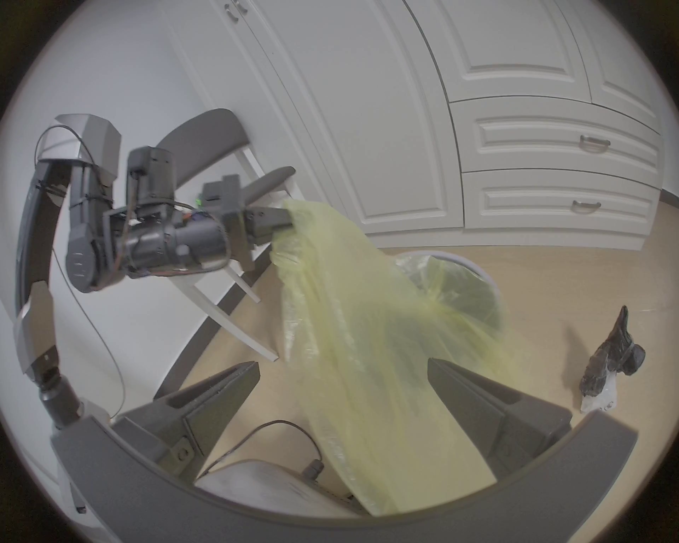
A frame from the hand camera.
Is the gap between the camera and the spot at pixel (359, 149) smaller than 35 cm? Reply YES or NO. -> NO
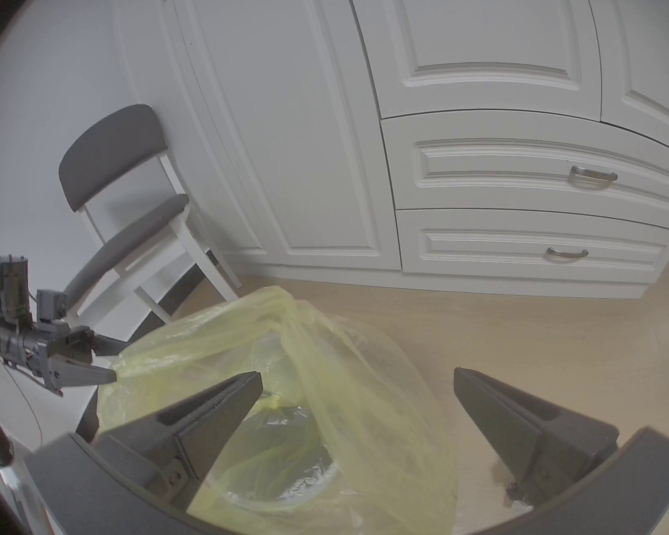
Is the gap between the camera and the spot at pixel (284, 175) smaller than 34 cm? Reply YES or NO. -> NO
